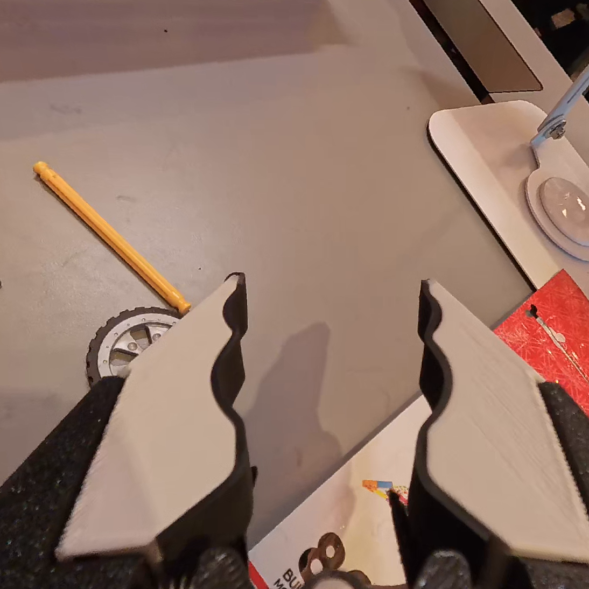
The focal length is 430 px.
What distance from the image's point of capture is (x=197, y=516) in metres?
0.065

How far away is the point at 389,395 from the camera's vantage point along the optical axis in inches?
8.05

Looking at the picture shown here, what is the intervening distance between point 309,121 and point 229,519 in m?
0.254

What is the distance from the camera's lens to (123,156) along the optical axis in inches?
8.68

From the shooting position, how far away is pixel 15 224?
0.617 feet

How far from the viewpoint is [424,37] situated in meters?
0.380

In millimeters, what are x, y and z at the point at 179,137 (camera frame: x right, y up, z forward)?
(-57, 79, 238)

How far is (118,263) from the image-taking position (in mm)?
194

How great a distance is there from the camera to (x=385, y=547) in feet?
0.536

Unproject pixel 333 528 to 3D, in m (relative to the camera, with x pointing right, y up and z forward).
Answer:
(0.016, -0.092, 0.161)

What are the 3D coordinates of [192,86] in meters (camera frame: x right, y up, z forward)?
(-0.054, 0.113, 0.258)

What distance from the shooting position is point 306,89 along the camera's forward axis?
29.2cm

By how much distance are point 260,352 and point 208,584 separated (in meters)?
0.140

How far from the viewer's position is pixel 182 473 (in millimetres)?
71
